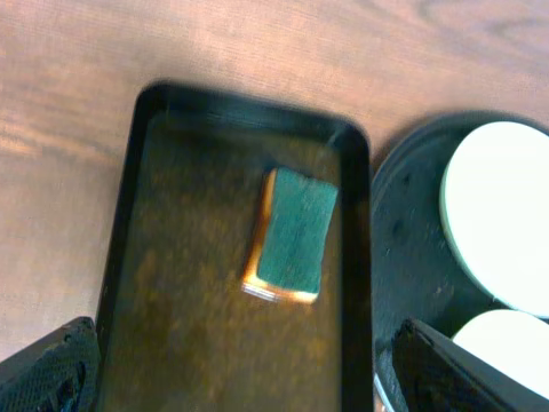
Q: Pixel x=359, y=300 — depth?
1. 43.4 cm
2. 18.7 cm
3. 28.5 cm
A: 3.
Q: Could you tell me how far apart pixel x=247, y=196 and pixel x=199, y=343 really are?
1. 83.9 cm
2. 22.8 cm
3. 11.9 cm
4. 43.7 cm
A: 3.
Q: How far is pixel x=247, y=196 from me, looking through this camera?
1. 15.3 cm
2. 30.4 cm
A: 2.
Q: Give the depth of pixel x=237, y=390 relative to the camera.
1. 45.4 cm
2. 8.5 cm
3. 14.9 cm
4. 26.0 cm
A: 4.
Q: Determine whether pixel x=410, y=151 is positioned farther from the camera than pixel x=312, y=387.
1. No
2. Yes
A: 2.
